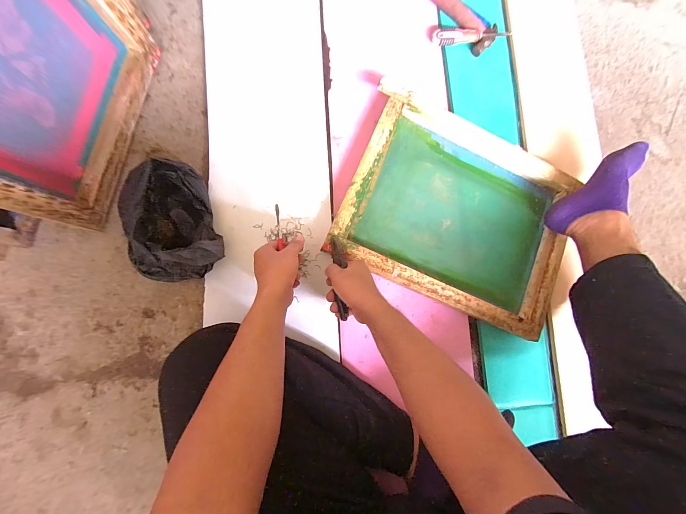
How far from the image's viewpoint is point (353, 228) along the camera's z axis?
59.1 centimetres

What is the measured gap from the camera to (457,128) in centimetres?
64.0

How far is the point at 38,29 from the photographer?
0.39m

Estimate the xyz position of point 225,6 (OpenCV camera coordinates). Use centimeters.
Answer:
(-23.3, -49.8, 58.0)

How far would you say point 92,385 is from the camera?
0.50m

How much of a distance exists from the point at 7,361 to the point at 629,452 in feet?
3.08

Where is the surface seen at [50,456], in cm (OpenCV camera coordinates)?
(-48.6, 33.1, 48.6)

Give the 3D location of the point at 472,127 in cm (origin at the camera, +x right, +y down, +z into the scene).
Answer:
(28.1, -28.1, 63.2)

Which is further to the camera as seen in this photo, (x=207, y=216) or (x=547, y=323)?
(x=547, y=323)

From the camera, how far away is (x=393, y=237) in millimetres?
592

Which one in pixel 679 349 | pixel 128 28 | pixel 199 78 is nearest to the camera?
pixel 679 349

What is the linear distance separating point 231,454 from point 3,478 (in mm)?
500

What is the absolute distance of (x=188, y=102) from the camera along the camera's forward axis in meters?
0.57

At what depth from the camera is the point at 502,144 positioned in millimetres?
631

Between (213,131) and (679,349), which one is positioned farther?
(213,131)

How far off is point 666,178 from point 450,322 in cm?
66.2

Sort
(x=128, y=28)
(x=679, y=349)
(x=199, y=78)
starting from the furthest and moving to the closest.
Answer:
(x=199, y=78), (x=128, y=28), (x=679, y=349)

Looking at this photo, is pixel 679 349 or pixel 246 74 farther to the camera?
pixel 246 74

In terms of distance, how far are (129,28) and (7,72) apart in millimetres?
193

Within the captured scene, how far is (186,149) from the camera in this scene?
22.47 inches

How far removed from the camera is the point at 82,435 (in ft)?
1.61

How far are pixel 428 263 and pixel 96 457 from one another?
2.236 feet

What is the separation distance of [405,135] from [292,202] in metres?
0.28
